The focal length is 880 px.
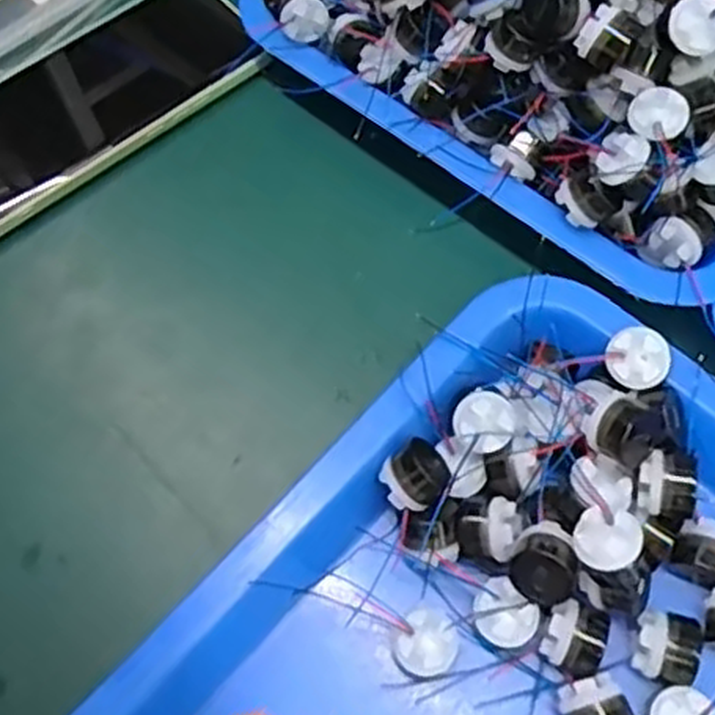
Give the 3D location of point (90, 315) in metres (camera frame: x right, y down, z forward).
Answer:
(-0.114, -0.019, 0.377)

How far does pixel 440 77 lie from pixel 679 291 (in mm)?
129

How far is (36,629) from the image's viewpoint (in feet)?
1.068

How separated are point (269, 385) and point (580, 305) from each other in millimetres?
126

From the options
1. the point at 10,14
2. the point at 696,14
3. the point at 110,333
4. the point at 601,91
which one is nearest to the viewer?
the point at 696,14

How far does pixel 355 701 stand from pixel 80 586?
0.351ft

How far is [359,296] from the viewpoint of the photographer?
370 mm

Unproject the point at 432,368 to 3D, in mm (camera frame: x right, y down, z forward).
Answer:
(27, 3, 324)

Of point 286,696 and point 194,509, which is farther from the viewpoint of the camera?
point 194,509

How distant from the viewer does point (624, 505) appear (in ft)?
0.990

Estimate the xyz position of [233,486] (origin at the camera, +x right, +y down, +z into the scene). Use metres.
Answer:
(-0.047, 0.048, 0.345)

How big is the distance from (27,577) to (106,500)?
0.122ft

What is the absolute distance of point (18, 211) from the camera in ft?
1.237

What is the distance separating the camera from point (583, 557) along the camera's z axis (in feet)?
0.954

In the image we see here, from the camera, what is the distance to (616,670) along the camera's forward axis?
1.013 feet

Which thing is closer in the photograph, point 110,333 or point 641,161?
point 641,161

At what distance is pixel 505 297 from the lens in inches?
13.03

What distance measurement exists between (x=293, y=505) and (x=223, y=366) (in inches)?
3.19

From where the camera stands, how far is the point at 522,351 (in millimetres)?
333

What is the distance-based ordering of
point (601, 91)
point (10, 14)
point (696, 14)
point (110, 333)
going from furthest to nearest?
1. point (10, 14)
2. point (110, 333)
3. point (601, 91)
4. point (696, 14)

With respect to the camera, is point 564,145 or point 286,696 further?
point 564,145

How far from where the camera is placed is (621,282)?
1.099 feet

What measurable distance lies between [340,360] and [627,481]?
0.120 meters
